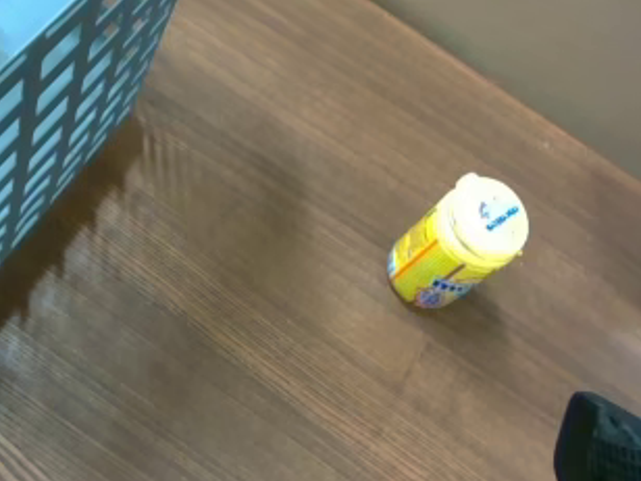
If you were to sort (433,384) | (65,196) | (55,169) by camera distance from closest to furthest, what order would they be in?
(55,169)
(65,196)
(433,384)

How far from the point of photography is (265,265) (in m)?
0.470

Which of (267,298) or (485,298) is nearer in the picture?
(267,298)

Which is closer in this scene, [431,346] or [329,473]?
[329,473]

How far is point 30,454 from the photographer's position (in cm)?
35.8

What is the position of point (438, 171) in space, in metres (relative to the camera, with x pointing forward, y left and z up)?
(0.574, -0.094, 0.058)

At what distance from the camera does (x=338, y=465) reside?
0.426 metres

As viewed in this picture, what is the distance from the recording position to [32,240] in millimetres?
413

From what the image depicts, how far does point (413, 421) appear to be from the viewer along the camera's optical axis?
459mm

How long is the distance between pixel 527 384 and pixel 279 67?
0.309m

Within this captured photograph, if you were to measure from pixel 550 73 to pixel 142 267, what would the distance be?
42.4 centimetres

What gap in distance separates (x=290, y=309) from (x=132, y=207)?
12.8cm

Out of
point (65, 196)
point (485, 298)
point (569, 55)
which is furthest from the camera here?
point (569, 55)

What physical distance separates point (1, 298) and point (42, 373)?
0.053 metres

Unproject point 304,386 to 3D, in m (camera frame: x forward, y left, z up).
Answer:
(0.441, 0.012, -0.092)

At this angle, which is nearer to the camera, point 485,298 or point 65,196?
point 65,196

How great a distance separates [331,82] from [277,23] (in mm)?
75

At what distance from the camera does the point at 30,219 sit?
1.175ft

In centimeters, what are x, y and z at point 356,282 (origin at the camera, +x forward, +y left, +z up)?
(49.2, -2.4, -2.9)

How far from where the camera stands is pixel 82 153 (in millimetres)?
367

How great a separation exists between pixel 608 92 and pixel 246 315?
0.401m

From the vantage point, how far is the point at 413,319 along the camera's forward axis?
497 millimetres

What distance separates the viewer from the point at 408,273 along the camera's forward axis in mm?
479
